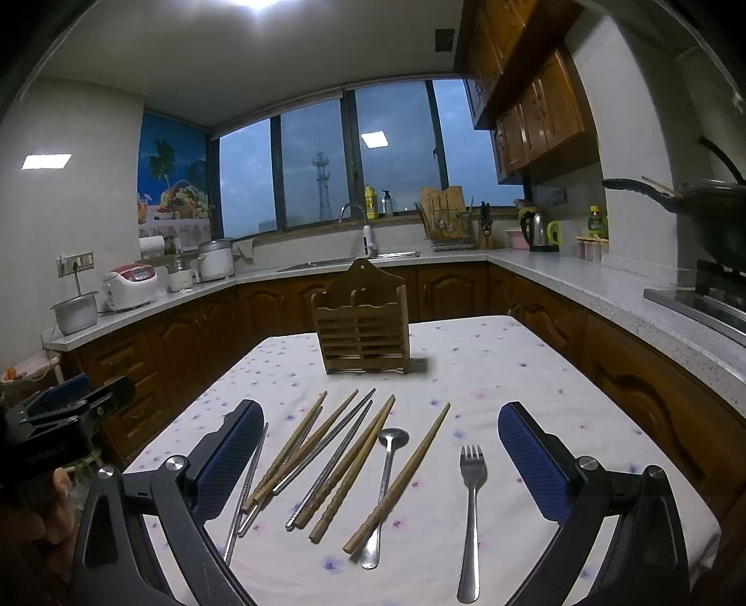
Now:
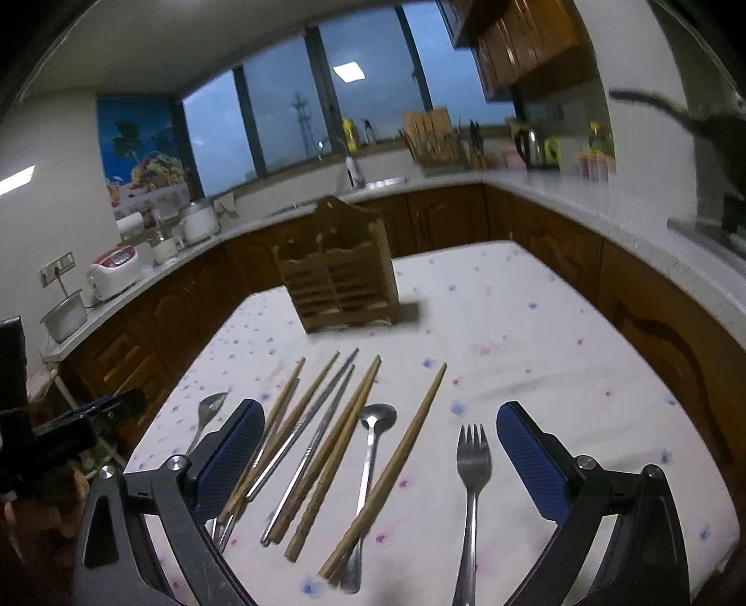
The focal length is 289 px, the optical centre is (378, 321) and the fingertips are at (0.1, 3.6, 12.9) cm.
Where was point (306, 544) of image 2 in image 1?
[329, 529]
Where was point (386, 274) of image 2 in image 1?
[403, 331]
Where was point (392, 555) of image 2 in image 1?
[406, 537]
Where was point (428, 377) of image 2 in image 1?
[435, 412]
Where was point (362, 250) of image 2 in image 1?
[389, 307]
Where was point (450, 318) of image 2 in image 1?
[453, 371]
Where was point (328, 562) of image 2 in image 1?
[351, 539]
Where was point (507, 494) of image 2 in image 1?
[499, 497]
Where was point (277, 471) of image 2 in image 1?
[303, 473]
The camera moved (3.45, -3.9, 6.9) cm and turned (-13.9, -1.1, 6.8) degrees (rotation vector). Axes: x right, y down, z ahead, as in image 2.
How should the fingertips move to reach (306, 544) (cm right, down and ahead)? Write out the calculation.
In image 1: (329, 529)
Lens distortion: too large to triangulate
Depth ≈ 16.4 cm
Right of the camera ≈ -5.4 cm
Down from the camera ≈ 16.7 cm
Offset = (right, down, depth) - fingertips = (-5.4, 16.7, 16.4) - (0.1, 3.6, 12.9) = (-5.5, 13.1, 3.5) cm
Would closing now pinch that exact spot? no
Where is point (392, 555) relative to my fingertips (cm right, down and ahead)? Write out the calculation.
In image 1: (406, 537)
Lens distortion: too large to triangulate
Depth ≈ 14.8 cm
Right of the camera ≈ 1.0 cm
Down from the camera ≈ 15.9 cm
Offset = (right, down, depth) - fingertips = (1.0, 15.9, 14.8) - (0.1, 3.6, 12.9) = (0.9, 12.3, 1.9) cm
Would closing now pinch that exact spot? no
